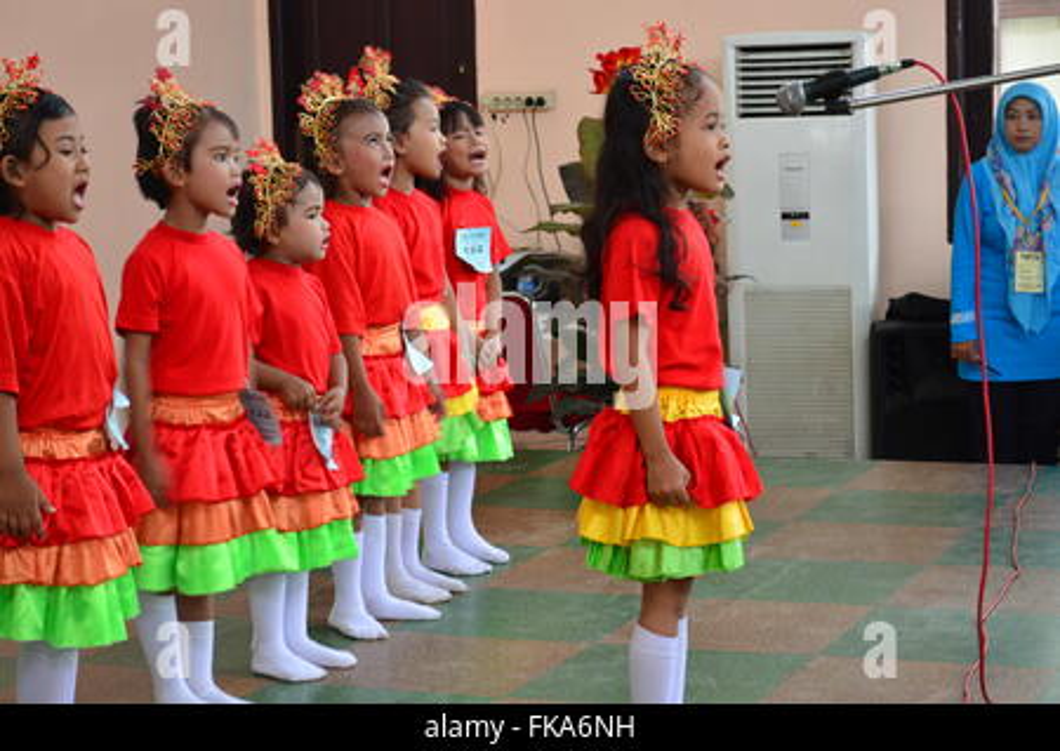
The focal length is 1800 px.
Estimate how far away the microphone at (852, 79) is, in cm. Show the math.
Opposite edges: (776, 103), (915, 63)
Real size across the view ~ 21.1 cm
Size in pixels = sqrt((915 - 776)**2 + (103 - 63)**2) = 145 px
Depth = focal length * real size / size in pixels = 1800 * 21.1 / 145 = 261.9 cm
